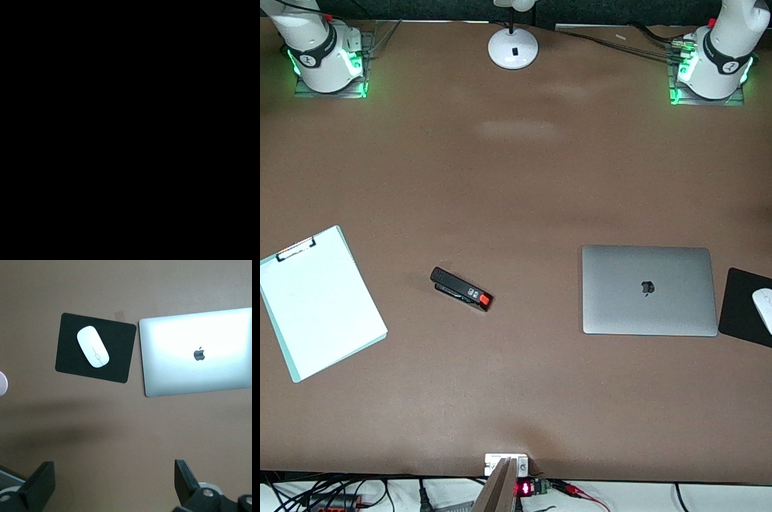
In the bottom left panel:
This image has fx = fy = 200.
Operator: Tell me if pixel (185, 311) is nearer to the camera than 40 centimeters. Return a boolean.
Robot: False
Operator: If I'm looking through this camera, how far away is the white mouse at (93, 347)? Reply in plain English.
Robot: 53.5 centimeters.
Operator: What's the depth of pixel (136, 348) in this frame? Reply in plain English.
Robot: Somewhere near 55.4 centimeters.
Operator: Tell me the distance between the camera and pixel (169, 358). Reply in plain English.
Robot: 54.7 centimeters from the camera.
Operator: How far into the scene is pixel (71, 463), counting from the camera? Reply in plain English.
Robot: It's about 60.6 centimeters away.
Operator: Camera-to-pixel (225, 462) range? Reply in plain English.
Robot: It's roughly 58.3 centimeters from the lens.
Operator: Tell me the distance from the viewpoint to pixel (242, 276). Reply in plain English.
Robot: Approximately 51.7 centimeters.
